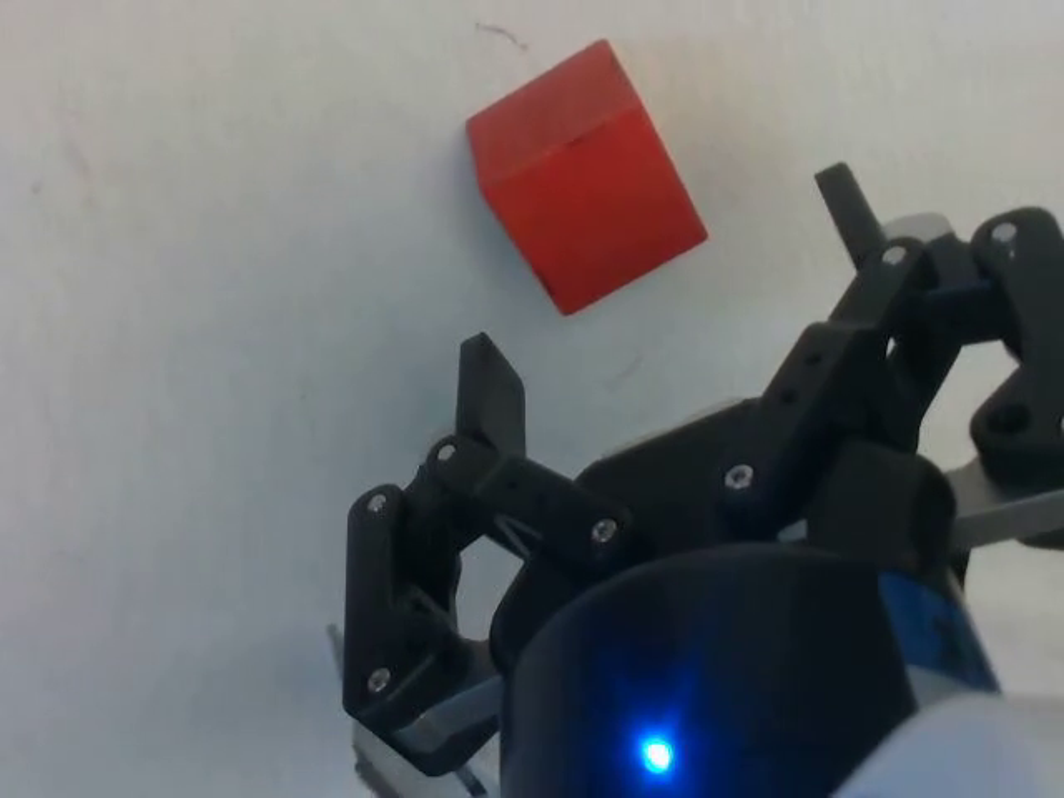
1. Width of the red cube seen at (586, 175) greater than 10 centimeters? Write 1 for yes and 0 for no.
0
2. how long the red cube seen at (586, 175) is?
6.7 centimeters, roughly.
